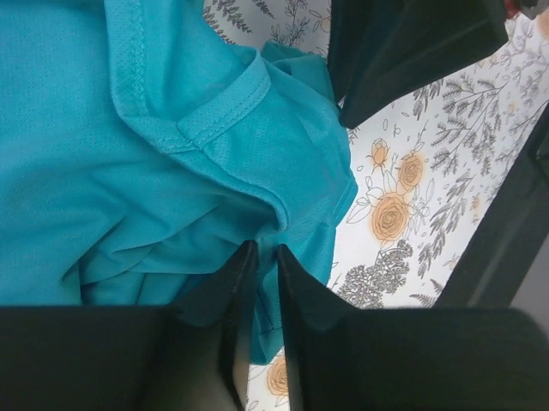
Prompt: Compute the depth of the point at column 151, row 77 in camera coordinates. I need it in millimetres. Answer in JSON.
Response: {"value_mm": 126}

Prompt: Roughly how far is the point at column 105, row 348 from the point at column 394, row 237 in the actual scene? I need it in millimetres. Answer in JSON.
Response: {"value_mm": 279}

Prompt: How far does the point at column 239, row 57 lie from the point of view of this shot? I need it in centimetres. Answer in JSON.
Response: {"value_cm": 15.4}

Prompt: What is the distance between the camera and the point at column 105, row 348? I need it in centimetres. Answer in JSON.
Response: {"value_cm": 3.1}

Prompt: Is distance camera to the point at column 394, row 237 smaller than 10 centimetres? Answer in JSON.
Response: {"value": false}

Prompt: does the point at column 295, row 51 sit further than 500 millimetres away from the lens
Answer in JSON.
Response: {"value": false}

